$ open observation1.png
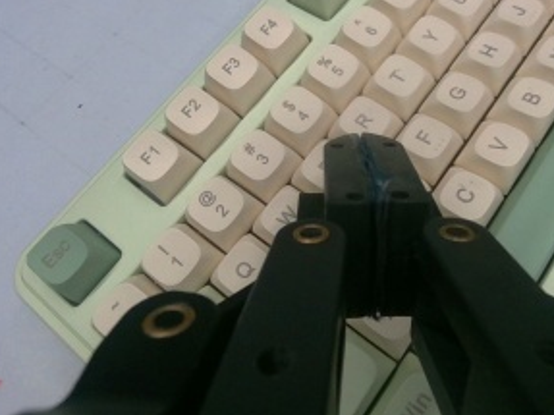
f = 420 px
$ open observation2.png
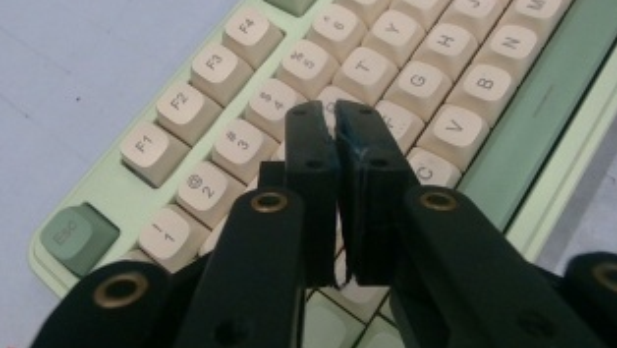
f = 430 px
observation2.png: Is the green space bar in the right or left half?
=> right
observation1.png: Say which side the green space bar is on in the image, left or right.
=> right
